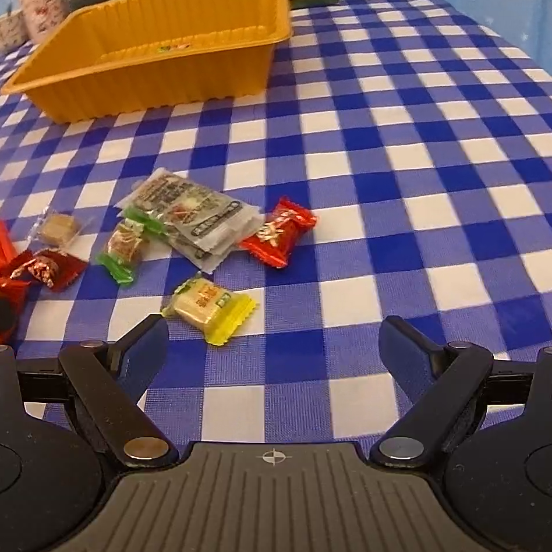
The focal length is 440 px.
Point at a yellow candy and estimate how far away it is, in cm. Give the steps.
Pixel: (211, 308)
Endpoints: (178, 287), (240, 327)
Size in the image = √((240 − 178)² + (327 − 287)²) = 74 px
Actual size ≈ 3.7 cm
Distance from the camera = focal length × actual size / size in the image = 440 × 3.7 / 74 = 22.0 cm
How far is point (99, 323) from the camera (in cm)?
21.8
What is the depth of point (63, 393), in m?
0.08
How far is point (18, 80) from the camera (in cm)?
35.2
